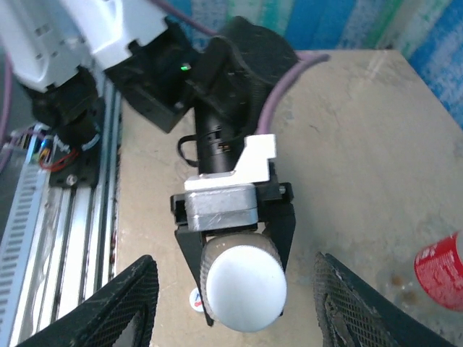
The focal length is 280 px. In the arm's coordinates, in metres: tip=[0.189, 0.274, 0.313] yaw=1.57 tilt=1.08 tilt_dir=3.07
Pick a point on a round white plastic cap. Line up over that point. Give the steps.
Round white plastic cap: at (247, 281)
Spot straight below the gripper: (224, 294)
Offset right in the picture ≈ 0.011 m
Offset up in the picture ≈ 0.005 m
Picture right, in the arm's axes = (cos(yaw), sin(yaw)) = (cos(1.57), sin(1.57)) = (0.001, 1.000)
Picture up, in the arm's axes = (-sin(yaw), cos(yaw)) = (-1.000, 0.001)
Move = offset right × picture right + offset up × picture up = 0.011 × (0.001, 1.000) + 0.005 × (-1.000, 0.001) = (-0.005, 0.011) m
Goal = tip + move = (0.189, 0.274) + (-0.005, 0.011) = (0.184, 0.285) m
Length of the move = √((-0.005)² + 0.011²) = 0.012 m
Already lined up (within 0.02 m)? 0.012 < 0.02, so yes
